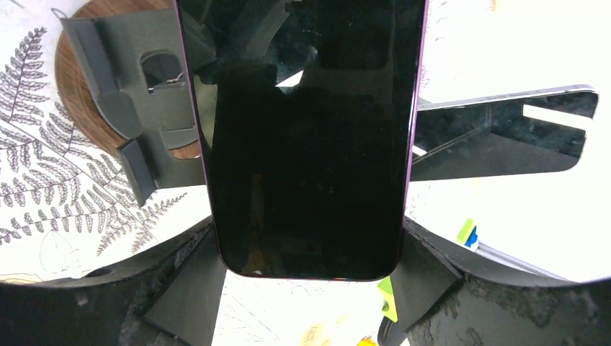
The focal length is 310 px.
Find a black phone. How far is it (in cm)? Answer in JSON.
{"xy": [304, 66], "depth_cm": 9.0}
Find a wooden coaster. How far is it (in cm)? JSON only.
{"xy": [73, 89], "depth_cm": 14.7}
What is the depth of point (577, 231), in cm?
57.4
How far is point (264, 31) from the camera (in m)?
0.086
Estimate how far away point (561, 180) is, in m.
0.534
